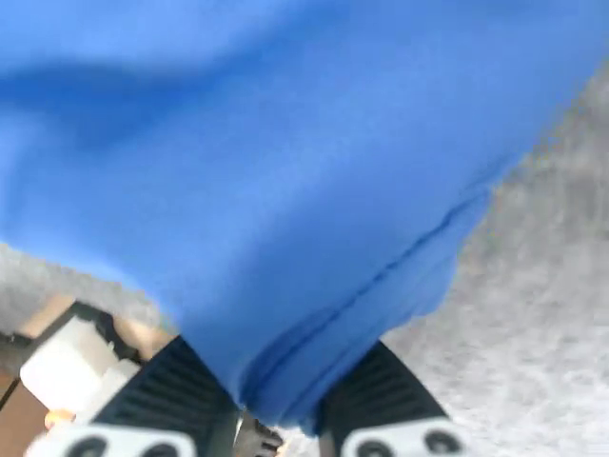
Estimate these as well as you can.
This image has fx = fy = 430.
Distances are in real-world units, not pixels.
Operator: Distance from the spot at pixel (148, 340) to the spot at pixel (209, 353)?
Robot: roughly 106 mm
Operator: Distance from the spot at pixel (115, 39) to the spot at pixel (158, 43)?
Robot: roughly 12 mm
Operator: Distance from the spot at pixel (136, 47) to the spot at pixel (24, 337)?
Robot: roughly 182 mm
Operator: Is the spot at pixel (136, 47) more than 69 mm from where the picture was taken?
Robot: yes
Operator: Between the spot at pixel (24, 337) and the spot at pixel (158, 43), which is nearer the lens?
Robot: the spot at pixel (158, 43)
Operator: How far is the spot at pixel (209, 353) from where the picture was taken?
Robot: roughly 105 mm
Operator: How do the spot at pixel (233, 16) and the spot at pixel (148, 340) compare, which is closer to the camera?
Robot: the spot at pixel (233, 16)
